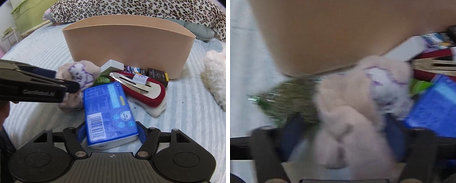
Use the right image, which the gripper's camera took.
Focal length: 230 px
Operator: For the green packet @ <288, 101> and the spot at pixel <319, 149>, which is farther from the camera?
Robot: green packet @ <288, 101>
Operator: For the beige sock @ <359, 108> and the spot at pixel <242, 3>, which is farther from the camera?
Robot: spot at pixel <242, 3>
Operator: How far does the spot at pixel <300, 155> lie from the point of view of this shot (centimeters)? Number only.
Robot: 18.3
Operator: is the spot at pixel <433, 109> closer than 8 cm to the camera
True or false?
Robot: false
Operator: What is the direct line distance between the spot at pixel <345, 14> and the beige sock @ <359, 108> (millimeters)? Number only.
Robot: 77
